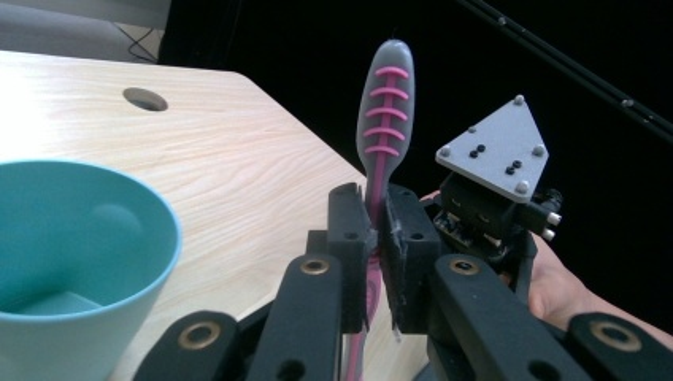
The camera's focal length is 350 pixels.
Q1. At what distance from the camera does the cup @ [80, 238] appear?
A. 3.4 inches
B. 7.5 inches
A1. B

Q2. At what distance from the camera does the toothbrush @ [384, 102] appear?
A. 6.8 inches
B. 3.6 inches
C. 1.9 inches
A2. B

Q3. At what distance from the camera does the spot at pixel [94, 43] appear?
A. 172.7 inches
B. 63.3 inches
C. 104.5 inches
A3. B

Q4. At what distance from the camera does the spot at pixel [361, 218] appear?
A. 3.5 inches
B. 1.0 inches
C. 1.8 inches
A4. A

Q5. At what distance from the camera does the spot at pixel [359, 269] appear?
A. 3.1 inches
B. 6.5 inches
C. 13.5 inches
A5. A

